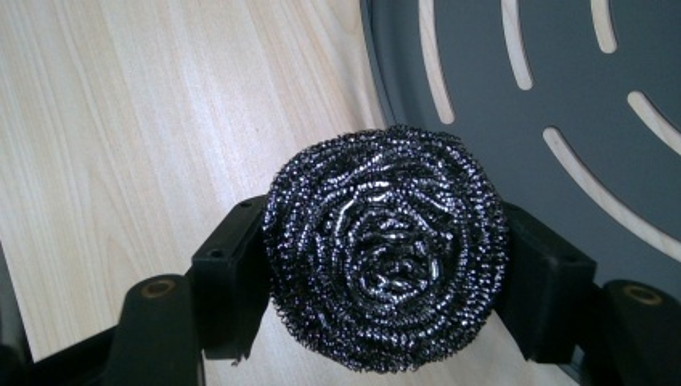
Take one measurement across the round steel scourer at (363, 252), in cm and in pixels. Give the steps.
True span ≈ 4.5 cm
Endpoints: (271, 265), (507, 234)
Apparent span = √((507 − 271)² + (265 − 234)²) = 238 px
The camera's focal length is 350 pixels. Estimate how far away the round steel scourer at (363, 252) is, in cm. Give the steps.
Depth = focal length × true span / apparent span = 350 × 4.5 / 238 = 6.6 cm
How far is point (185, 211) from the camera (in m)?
0.19
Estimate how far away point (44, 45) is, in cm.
21.0
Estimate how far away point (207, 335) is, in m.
0.07
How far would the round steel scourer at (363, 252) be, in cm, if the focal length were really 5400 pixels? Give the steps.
Depth = focal length × true span / apparent span = 5400 × 4.5 / 238 = 102.1 cm
